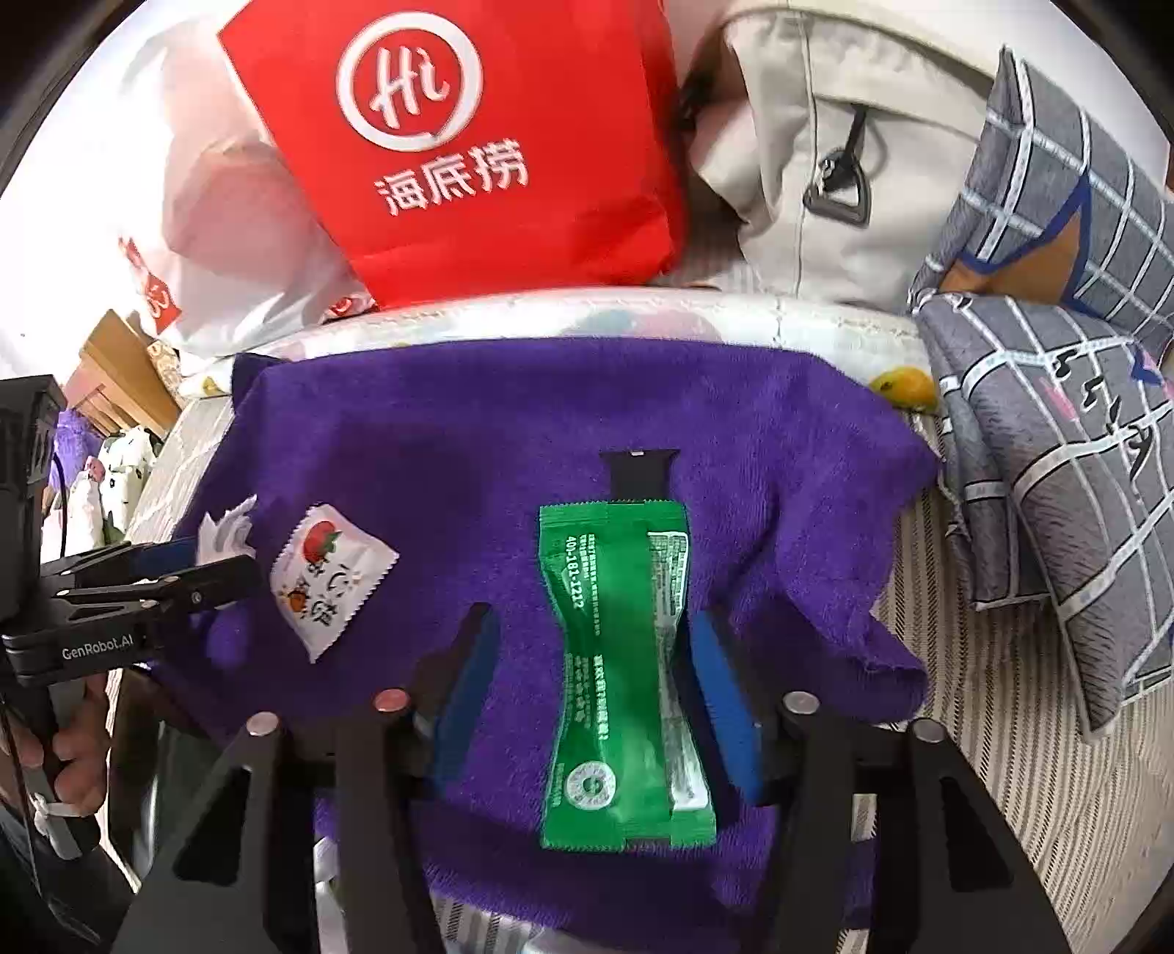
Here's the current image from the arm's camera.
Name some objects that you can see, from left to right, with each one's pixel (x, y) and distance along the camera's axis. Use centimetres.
- green snack packet: [626, 768], 12.3 cm
- black plastic part: [635, 475], 18.2 cm
- purple cloth: [792, 478], 14.9 cm
- black plastic part: [841, 168], 14.6 cm

